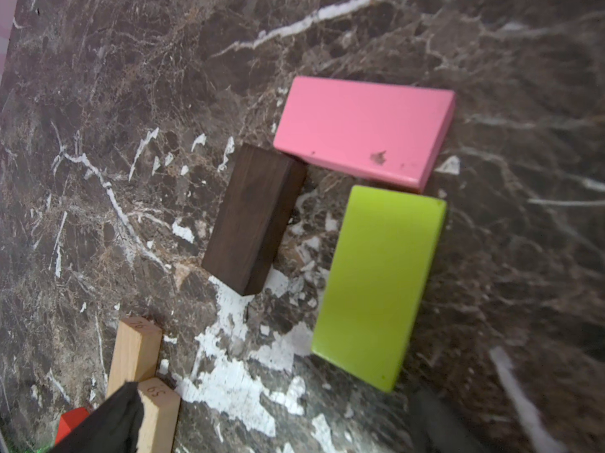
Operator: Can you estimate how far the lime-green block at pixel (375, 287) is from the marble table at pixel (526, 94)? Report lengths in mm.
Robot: Roughly 74 millimeters in a straight line.
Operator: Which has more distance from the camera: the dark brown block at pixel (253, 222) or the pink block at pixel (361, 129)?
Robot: I think the dark brown block.
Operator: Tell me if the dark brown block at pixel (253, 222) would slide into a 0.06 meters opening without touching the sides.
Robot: Yes
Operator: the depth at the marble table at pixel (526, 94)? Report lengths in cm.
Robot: I'd estimate 8.9 centimeters.
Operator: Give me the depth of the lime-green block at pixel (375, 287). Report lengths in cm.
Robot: Roughly 9.5 centimeters from the viewpoint.
